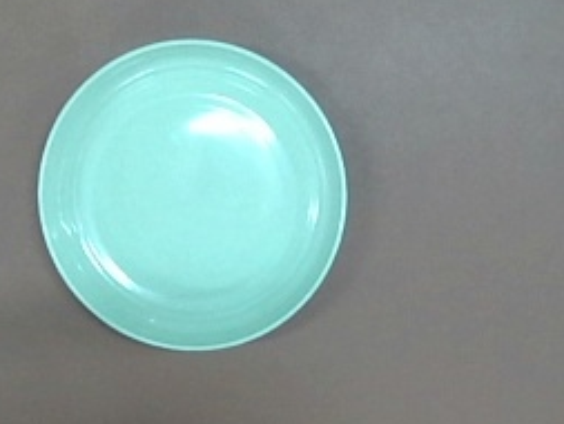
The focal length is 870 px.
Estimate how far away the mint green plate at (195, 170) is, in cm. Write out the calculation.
True size ~ 19.8 cm
Edges: (192, 41), (192, 349)
Size in the image = 349 - 41 = 308 px
Distance from the camera = focal length * true size / size in the image = 870 * 19.8 / 308 = 55.9 cm
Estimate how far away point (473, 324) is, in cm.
59.8
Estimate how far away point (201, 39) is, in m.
0.560
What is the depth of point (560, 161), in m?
0.576
